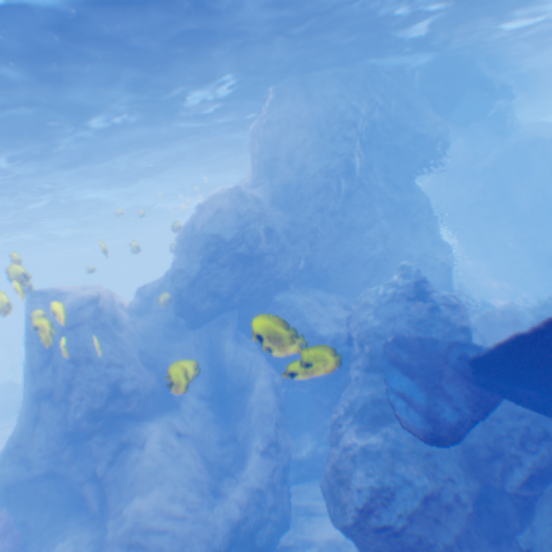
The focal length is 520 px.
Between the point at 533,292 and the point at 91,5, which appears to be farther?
the point at 533,292

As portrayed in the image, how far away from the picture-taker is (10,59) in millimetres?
12695

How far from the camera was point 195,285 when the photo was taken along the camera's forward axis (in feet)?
51.5

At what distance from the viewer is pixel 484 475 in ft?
34.3

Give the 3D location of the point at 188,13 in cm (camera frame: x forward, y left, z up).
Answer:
(1269, 228, 682)

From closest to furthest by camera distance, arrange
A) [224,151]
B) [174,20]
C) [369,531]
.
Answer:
1. [369,531]
2. [174,20]
3. [224,151]

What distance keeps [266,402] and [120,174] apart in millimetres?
18911

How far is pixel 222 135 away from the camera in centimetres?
2574

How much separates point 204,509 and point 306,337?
216 inches

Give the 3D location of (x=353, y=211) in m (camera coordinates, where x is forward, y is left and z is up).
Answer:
(19.78, -2.93, 2.57)

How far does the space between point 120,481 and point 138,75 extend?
1170 cm

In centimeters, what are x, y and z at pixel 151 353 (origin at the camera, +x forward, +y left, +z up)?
(1585, 381, -227)

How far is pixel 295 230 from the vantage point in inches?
681

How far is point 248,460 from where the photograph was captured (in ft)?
45.4

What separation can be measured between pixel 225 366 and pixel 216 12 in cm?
1013

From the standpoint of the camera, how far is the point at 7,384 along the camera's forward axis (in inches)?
1372

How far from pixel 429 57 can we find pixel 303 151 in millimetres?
8035

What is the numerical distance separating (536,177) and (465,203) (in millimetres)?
4248

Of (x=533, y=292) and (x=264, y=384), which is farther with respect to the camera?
(x=533, y=292)

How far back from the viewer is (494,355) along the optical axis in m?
8.47

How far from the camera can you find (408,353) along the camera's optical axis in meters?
9.23

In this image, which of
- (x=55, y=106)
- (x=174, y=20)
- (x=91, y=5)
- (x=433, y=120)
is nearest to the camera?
(x=91, y=5)
